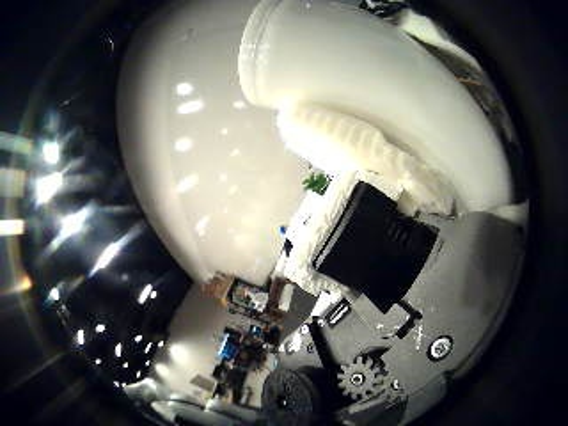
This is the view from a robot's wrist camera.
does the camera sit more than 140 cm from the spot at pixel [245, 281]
yes
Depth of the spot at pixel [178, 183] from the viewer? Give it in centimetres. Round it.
119 cm
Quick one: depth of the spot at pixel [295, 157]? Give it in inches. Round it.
29 in
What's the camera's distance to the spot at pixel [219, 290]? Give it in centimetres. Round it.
208 cm
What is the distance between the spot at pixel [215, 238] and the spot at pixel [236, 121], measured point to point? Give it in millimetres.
1338 mm
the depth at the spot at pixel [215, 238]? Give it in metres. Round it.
1.53 m
